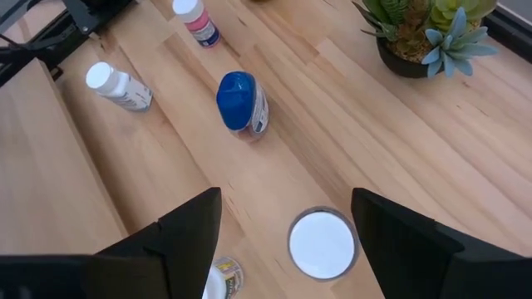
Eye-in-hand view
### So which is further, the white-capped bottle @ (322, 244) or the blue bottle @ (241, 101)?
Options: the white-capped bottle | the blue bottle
the blue bottle

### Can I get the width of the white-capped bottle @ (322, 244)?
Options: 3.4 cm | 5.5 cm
5.5 cm

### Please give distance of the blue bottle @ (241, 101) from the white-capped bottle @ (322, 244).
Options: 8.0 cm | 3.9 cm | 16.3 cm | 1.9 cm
16.3 cm

